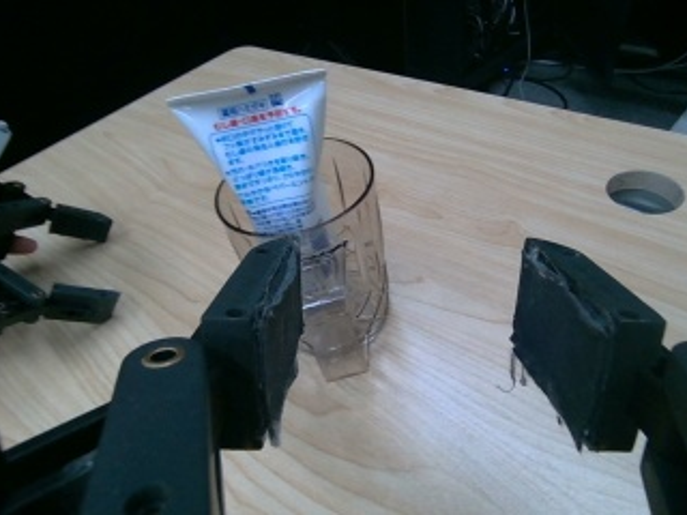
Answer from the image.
Query: So how far away from us is the tube at x=262, y=146 in this picture, in centimeters? No need to be exact.
Result: 19
Query: Depth reading at the mug at x=333, y=275, in centimeters? No need to be exact.
Result: 20
Query: Give me the direct distance from the surface at x=202, y=76 to the mug at x=333, y=275. Answer in centimeters. No need to be exact.
Result: 49
